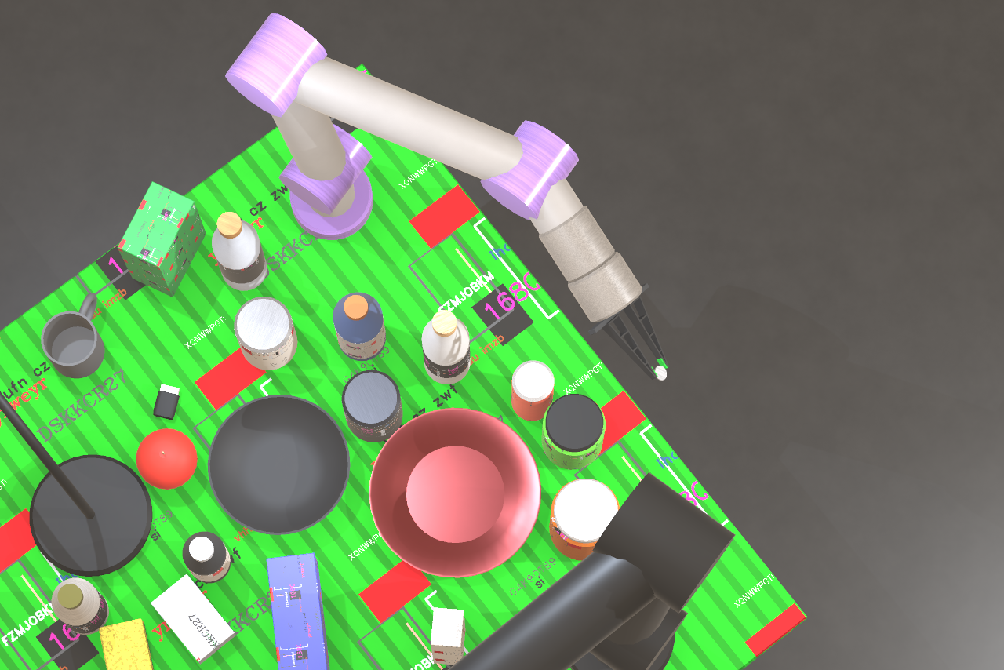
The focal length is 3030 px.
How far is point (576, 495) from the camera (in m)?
3.760
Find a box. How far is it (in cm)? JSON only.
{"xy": [161, 239], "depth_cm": 380.8}
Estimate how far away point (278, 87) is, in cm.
346.8
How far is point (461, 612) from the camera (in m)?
3.673
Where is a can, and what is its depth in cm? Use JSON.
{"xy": [372, 406], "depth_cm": 381.7}
